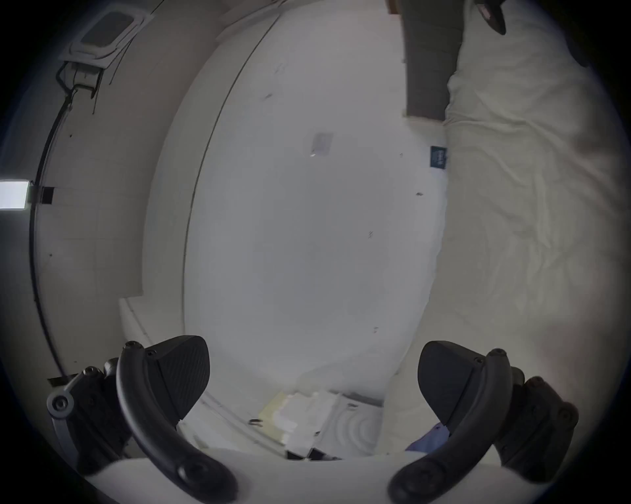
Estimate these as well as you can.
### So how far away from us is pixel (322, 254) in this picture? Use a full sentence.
Relative to the camera, pixel (322, 254) sits at a depth of 1.382m.

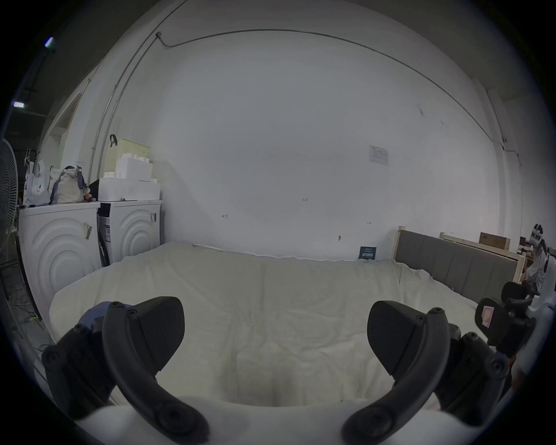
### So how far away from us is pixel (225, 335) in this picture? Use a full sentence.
Relative to the camera, pixel (225, 335) sits at a depth of 0.395m.

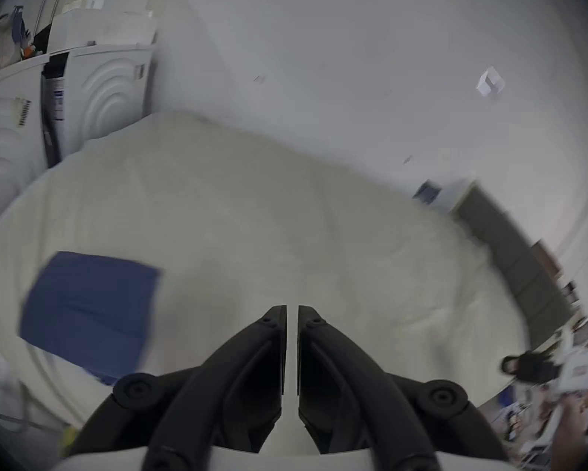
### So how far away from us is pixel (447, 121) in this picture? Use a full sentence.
Relative to the camera, pixel (447, 121) sits at a depth of 0.939m.

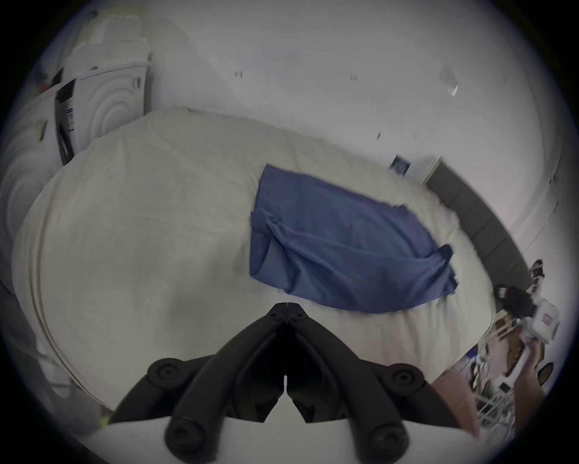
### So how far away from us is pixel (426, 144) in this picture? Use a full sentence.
Relative to the camera, pixel (426, 144) sits at a depth of 0.942m.

